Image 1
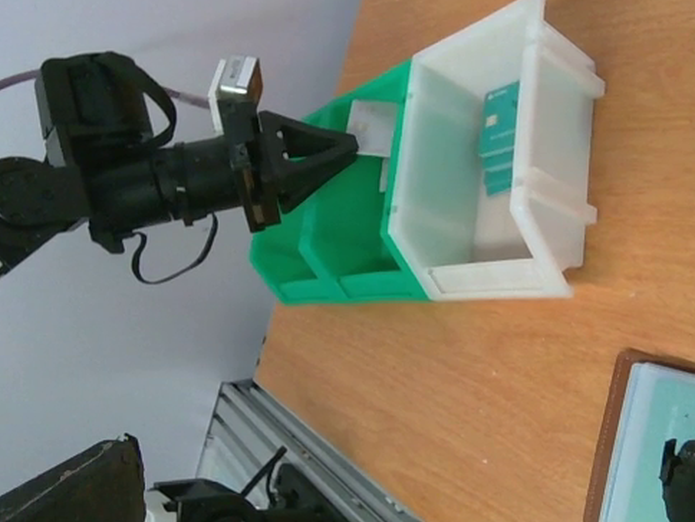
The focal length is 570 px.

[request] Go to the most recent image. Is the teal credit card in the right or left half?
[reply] right
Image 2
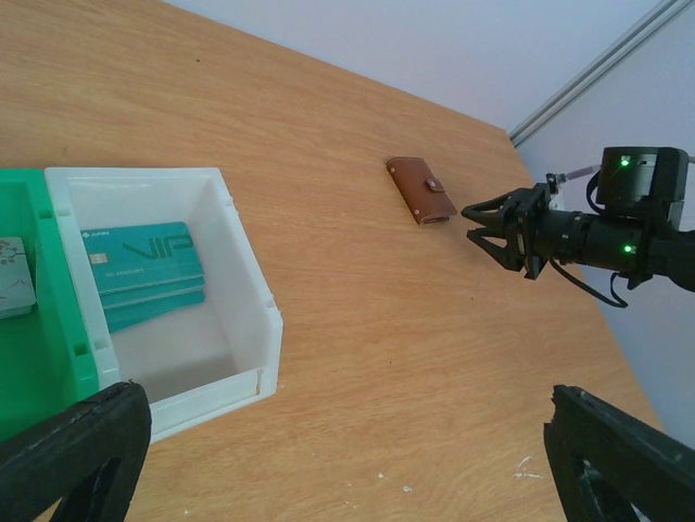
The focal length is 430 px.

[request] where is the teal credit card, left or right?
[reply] left
